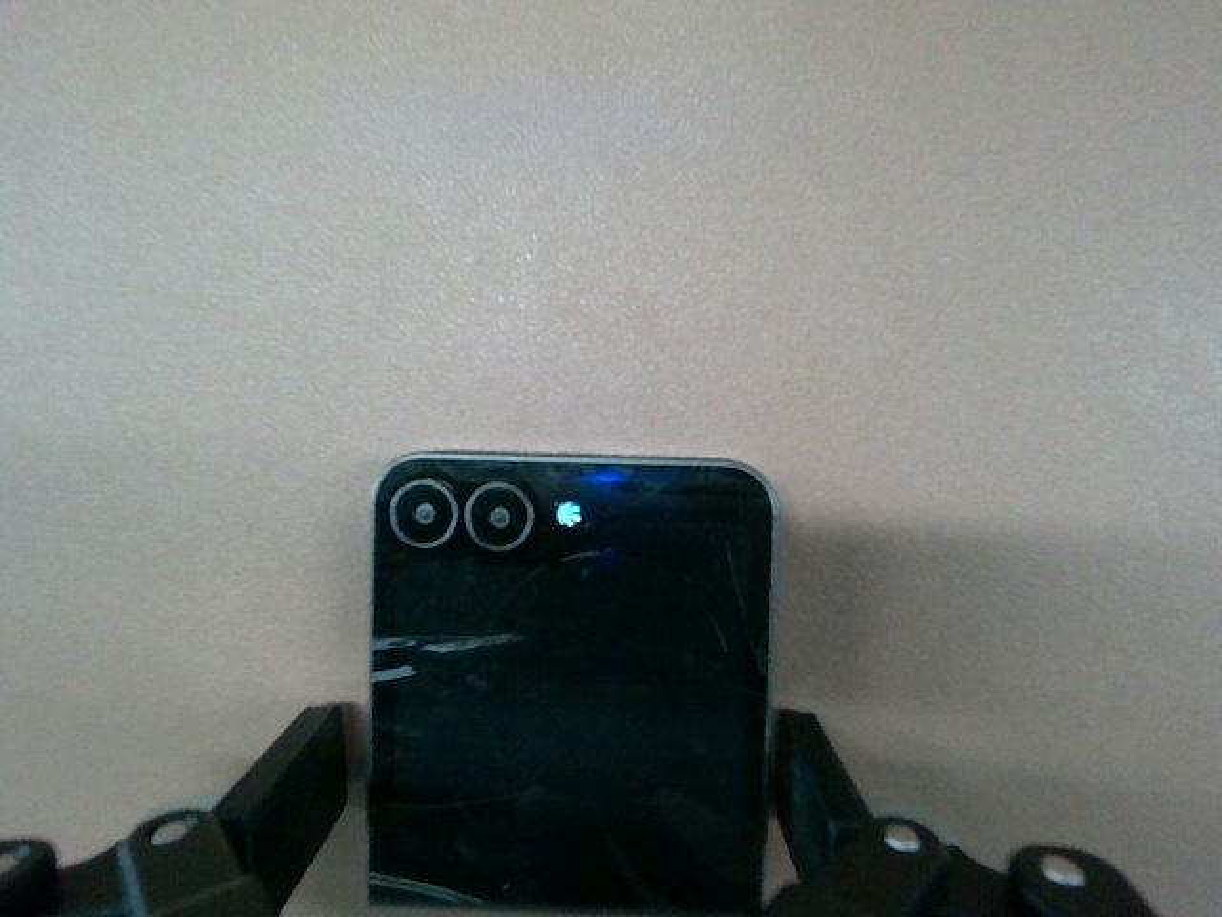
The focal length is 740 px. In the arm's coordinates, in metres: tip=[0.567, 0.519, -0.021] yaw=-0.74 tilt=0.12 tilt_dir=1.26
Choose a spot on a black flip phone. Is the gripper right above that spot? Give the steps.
Black flip phone: at (571, 681)
Where the gripper would land: (567, 730)
Error right in the image ≈ 0.004 m
Error up in the image ≈ 0.020 m
Image right, in the arm's axes = (cos(yaw), sin(yaw)) = (cos(-0.74), sin(-0.74)) = (0.738, -0.674)
Image up, in the arm's axes = (-sin(yaw), cos(yaw)) = (0.674, 0.738)
Move = error right · image right + error up · image up = 0.004 · (0.738, -0.674) + 0.020 · (0.674, 0.738) = (0.016, 0.012) m
New position = tip + move = (0.567, 0.519) + (0.016, 0.012) = (0.583, 0.531) m
Distance to move = √(0.016² + 0.012²) = 0.02000 m
Lined up (within 0.02 m)? 0.02000 ≥ 0.02, so no
